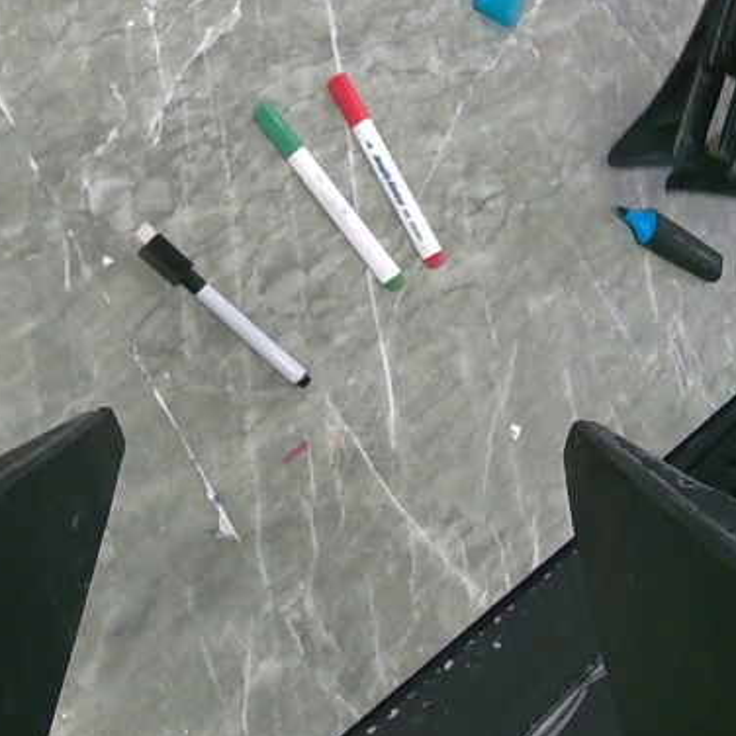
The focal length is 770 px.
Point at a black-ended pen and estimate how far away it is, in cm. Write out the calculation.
Pixel: (169, 261)
Opposite edges: (137, 234), (308, 382)
Span in pixels = √((308 - 137)² + (382 - 234)²) = 226 px
Physical span ≈ 11.2 cm
Depth = focal length × physical span / span in pixels = 770 × 11.2 / 226 = 38.2 cm
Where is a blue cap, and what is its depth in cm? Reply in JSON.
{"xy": [496, 0], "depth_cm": 50.3}
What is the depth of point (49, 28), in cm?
37.5
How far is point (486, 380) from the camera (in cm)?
44.9
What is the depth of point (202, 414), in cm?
37.0
